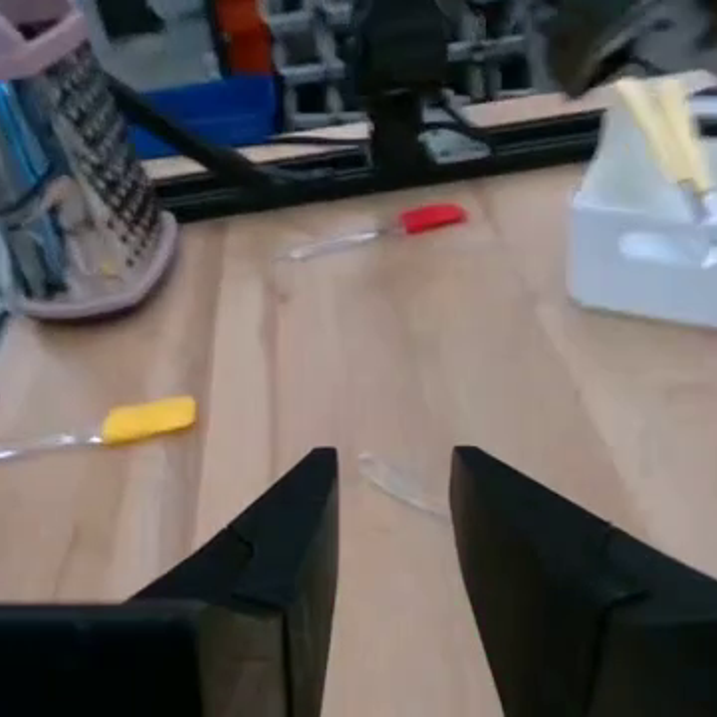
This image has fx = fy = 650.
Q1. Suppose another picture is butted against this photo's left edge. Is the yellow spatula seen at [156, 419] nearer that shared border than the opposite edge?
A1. Yes.

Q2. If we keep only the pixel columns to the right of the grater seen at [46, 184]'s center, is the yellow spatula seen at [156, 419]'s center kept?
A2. Yes.

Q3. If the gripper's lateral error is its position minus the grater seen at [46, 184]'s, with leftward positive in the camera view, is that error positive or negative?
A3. Negative.

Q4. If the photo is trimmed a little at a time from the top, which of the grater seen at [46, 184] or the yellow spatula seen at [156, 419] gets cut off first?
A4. The grater.

